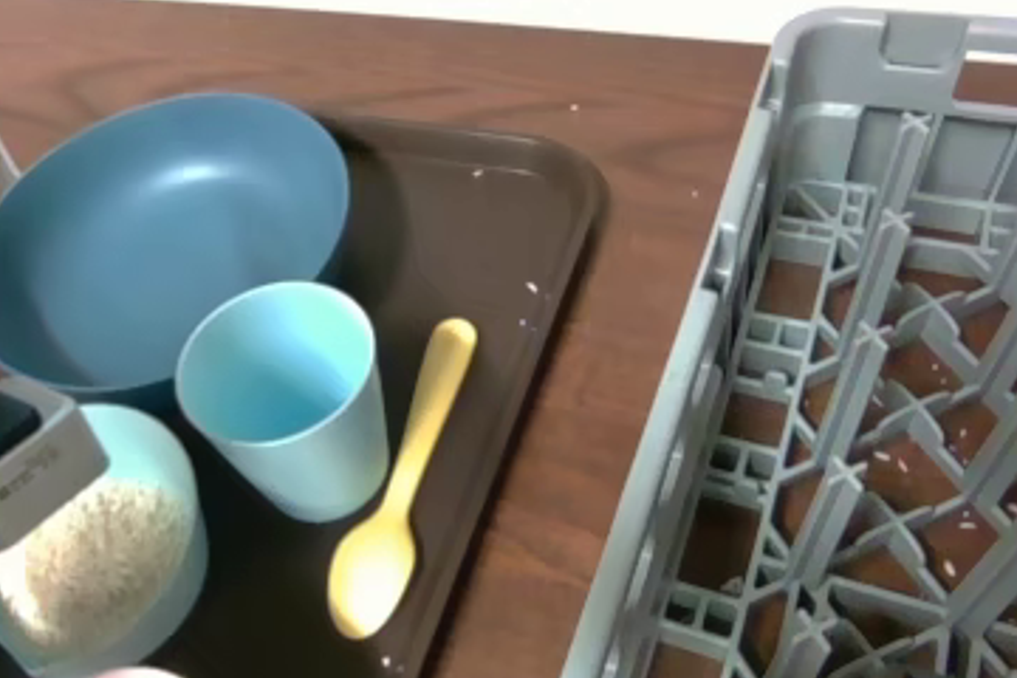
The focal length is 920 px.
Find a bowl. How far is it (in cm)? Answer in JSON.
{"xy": [179, 210], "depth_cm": 52.4}
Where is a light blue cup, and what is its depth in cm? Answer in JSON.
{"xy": [281, 396], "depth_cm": 39.2}
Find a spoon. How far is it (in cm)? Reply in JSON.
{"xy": [374, 557], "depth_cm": 37.8}
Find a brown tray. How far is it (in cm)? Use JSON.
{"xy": [476, 204], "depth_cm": 49.1}
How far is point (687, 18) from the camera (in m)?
0.527
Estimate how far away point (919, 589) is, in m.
0.329
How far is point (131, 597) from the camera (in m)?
0.383
